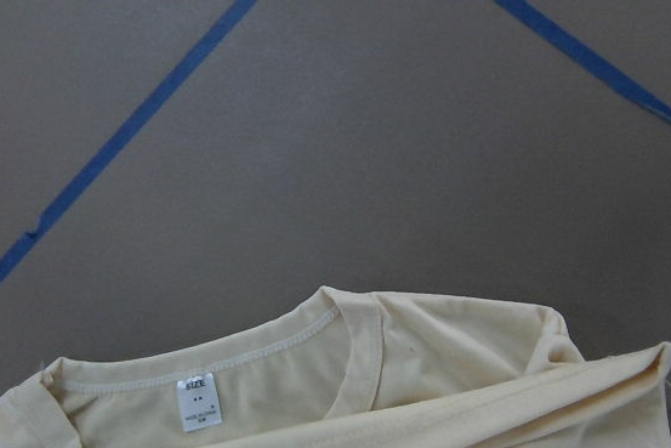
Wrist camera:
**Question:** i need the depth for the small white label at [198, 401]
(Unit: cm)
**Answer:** 28.8 centimetres

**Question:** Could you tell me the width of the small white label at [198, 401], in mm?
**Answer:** 21 millimetres

